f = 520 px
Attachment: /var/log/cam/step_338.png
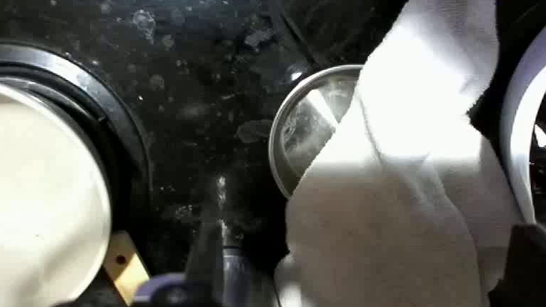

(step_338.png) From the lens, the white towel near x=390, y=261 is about thirty-four centimetres away.
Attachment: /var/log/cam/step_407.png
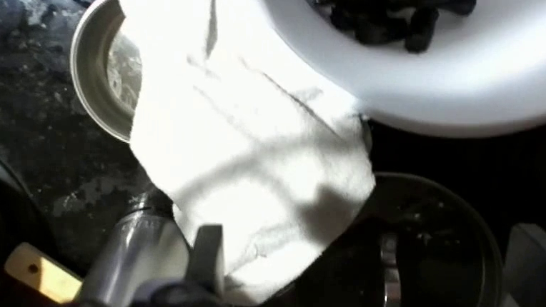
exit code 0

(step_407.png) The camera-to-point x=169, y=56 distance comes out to thirty-three centimetres.
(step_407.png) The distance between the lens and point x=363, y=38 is thirty-seven centimetres.
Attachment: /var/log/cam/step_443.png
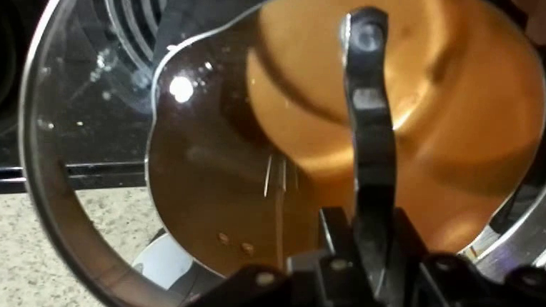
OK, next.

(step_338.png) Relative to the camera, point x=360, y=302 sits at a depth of thirty-five centimetres.
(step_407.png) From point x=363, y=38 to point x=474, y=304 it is twenty-six centimetres.
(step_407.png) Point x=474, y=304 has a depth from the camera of forty-six centimetres.
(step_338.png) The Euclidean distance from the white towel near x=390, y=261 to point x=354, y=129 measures nine centimetres.
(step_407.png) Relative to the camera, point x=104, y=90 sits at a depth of thirty-eight centimetres.
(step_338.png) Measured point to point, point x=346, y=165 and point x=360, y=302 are nine centimetres apart.
